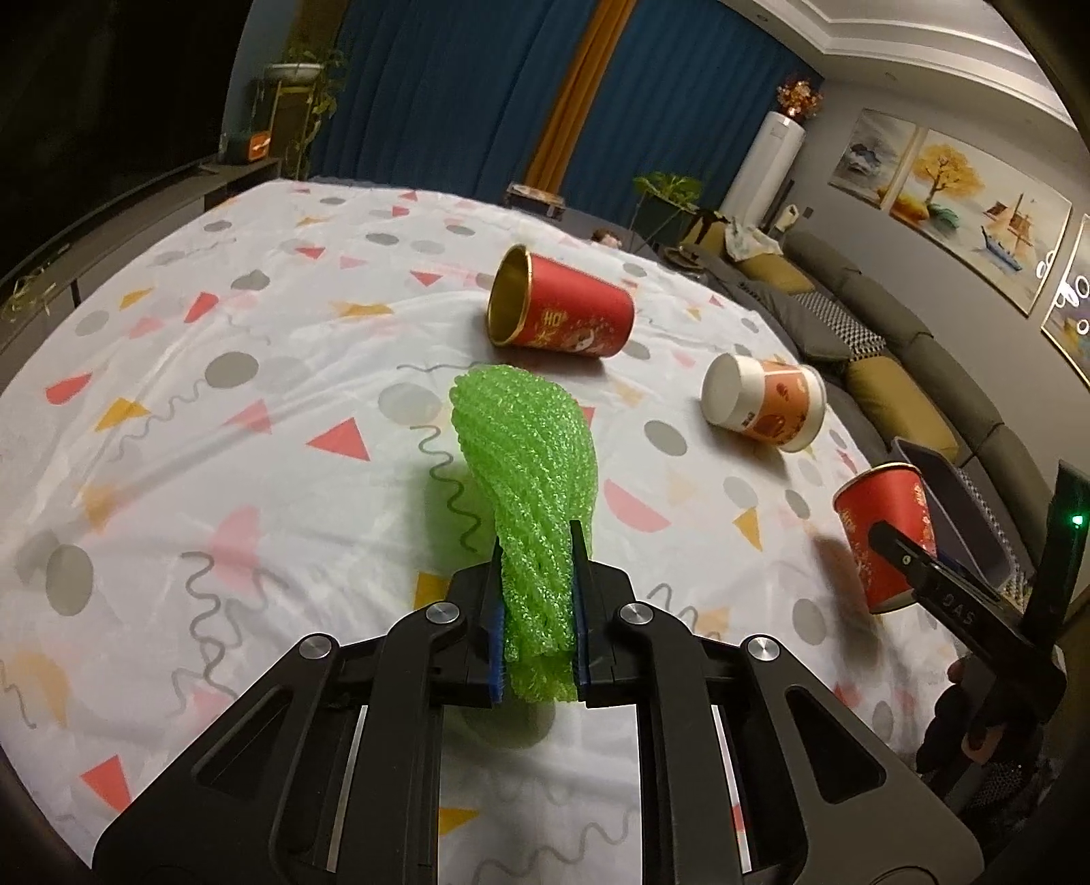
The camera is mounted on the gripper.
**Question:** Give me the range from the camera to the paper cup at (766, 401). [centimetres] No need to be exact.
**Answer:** About 25 centimetres.

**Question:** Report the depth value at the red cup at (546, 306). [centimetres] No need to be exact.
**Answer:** About 23 centimetres.

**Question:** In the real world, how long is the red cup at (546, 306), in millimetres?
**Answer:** About 98 millimetres.

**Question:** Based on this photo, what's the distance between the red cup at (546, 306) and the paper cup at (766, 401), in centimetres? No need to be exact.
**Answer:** About 16 centimetres.

